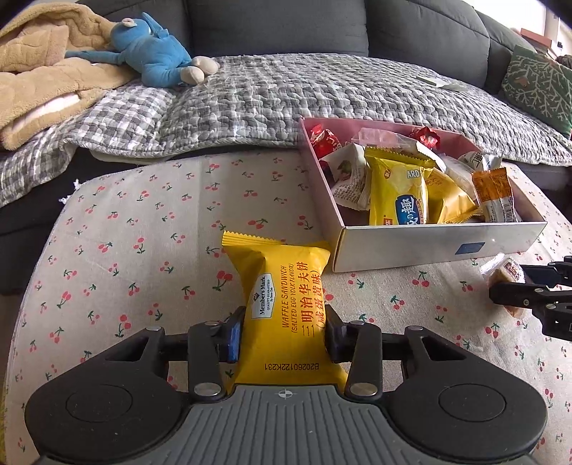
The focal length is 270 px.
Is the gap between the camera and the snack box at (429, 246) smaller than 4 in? No.
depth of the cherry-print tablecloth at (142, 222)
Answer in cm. Approximately 23.7 cm.
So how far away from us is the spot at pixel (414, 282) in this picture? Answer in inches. Approximately 7.7 in.
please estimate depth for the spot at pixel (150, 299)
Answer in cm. Approximately 18.2 cm.
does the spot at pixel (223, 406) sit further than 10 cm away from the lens No.
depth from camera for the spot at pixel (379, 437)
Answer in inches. Approximately 1.7 in.
